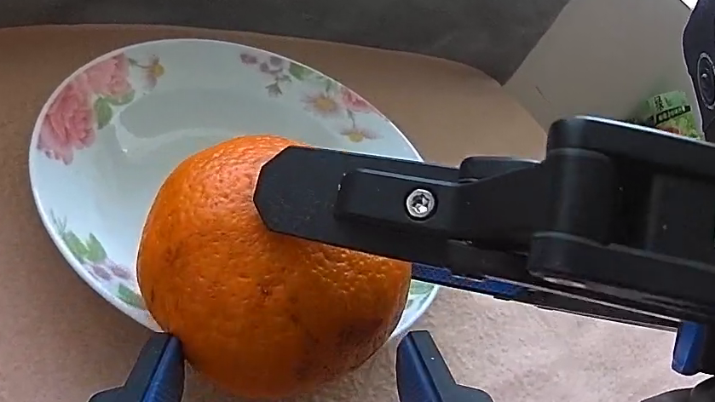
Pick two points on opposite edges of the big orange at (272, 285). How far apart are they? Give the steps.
True size ≈ 6.4 cm
Opposite edges: (169, 175), (351, 369)
Size in pixels = √((351 − 169)² + (369 − 175)²) = 266 px
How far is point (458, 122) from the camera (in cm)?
35.9
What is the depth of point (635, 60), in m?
0.538
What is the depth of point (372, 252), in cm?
9.0
